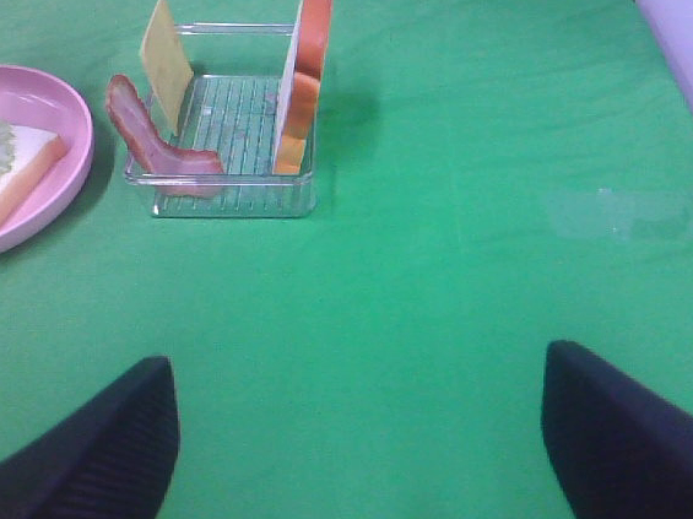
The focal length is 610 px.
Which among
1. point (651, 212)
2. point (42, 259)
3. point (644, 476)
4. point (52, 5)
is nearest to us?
point (644, 476)

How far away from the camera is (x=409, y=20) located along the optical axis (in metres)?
0.62

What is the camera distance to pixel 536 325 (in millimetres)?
406

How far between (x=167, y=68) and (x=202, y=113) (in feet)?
0.16

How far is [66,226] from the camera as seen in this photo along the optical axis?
0.45 meters

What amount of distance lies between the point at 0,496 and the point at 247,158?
1.443 ft

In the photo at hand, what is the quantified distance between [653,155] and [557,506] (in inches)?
12.13

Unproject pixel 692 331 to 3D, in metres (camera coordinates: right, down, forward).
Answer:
(0.226, 0.047, 0.405)

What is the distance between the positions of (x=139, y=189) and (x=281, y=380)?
7.08 inches

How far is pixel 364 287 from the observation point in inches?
16.68

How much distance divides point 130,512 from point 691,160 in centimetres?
52.3

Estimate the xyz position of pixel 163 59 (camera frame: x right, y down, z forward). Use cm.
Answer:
(-14.8, -16.2, 49.4)

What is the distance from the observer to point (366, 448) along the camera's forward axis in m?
0.36

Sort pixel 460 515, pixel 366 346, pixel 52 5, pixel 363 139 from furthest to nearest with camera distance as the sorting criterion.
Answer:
1. pixel 52 5
2. pixel 363 139
3. pixel 366 346
4. pixel 460 515

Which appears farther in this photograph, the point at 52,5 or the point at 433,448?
the point at 52,5

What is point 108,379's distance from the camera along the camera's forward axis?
10.4cm

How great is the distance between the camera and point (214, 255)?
1.441 ft

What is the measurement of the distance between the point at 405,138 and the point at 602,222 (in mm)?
170

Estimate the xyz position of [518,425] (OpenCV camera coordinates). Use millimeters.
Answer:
(101, 97, 366)

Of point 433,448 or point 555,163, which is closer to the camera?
point 433,448

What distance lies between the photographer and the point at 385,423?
36.6 centimetres

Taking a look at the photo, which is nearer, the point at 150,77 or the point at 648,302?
the point at 648,302

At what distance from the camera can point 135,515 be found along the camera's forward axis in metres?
0.11
